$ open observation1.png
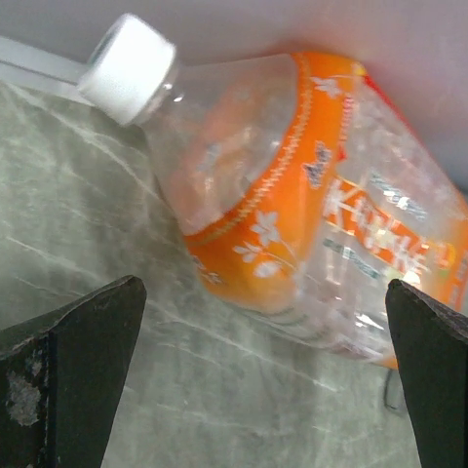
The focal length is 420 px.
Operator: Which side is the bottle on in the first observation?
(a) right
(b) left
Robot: (a) right
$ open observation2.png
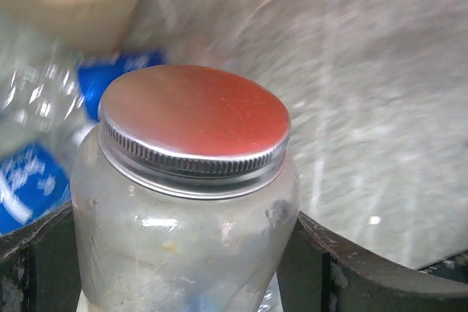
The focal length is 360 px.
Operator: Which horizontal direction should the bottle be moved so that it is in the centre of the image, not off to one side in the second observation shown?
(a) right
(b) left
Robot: (a) right
